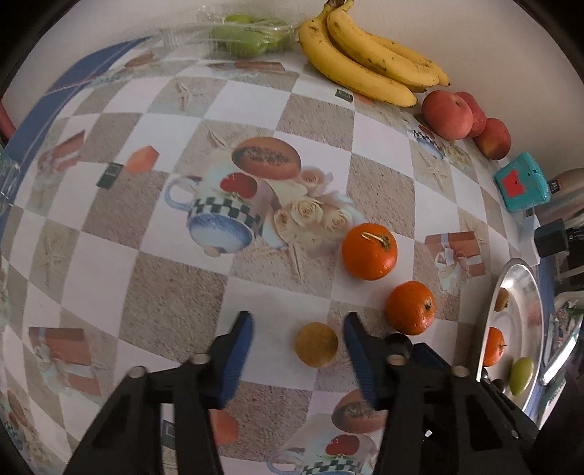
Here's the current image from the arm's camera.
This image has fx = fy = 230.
As seen in the photo, which lies farther from the camera: pixel (220, 172) or the small yellow-brown fruit seen at (316, 344)?
Answer: pixel (220, 172)
As seen in the photo, which lies farther from the camera: pixel (262, 299) or pixel (369, 165)?
Answer: pixel (369, 165)
As seen in the photo, which lies farther from the camera: pixel (282, 334) or pixel (325, 225)?
Answer: pixel (325, 225)
As seen in the photo, which lies farther from the camera: pixel (284, 437) or pixel (403, 84)?
Answer: pixel (403, 84)
